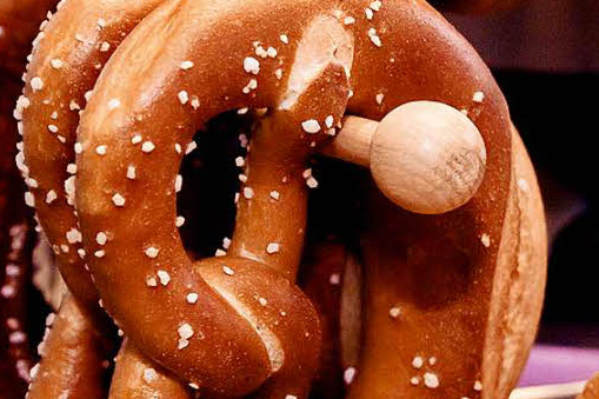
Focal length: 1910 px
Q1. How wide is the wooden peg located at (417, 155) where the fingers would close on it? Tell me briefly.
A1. Approximately 2.4 cm.

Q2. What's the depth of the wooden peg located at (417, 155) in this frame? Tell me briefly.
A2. Close to 41.0 cm.

